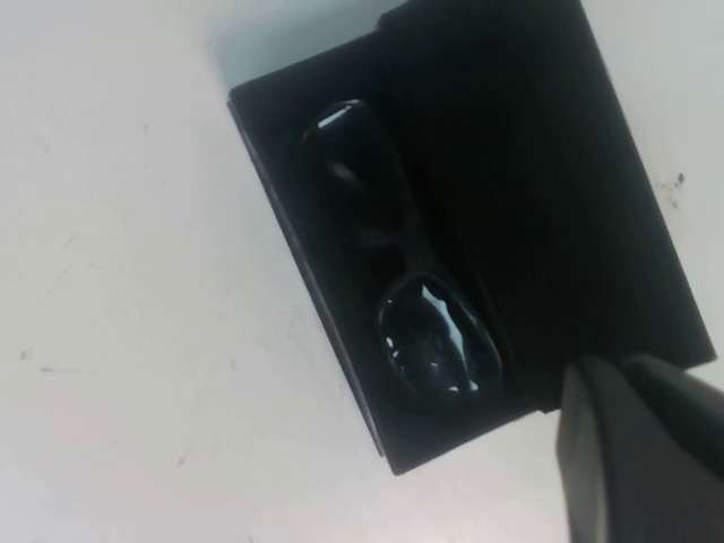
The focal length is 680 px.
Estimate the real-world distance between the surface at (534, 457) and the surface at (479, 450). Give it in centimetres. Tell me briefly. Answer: It's about 2.5 centimeters.
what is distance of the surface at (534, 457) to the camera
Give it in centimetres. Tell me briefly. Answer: I'd say 30.1 centimeters.
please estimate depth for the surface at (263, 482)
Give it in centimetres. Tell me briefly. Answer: Approximately 29.4 centimeters.
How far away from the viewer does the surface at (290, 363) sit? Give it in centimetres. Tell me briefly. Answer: About 29.5 centimeters from the camera.
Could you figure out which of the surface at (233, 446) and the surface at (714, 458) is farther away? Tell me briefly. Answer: The surface at (233, 446) is further away.
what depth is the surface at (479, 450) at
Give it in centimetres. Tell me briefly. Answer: The depth is 30.0 centimeters.
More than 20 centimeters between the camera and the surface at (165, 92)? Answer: yep
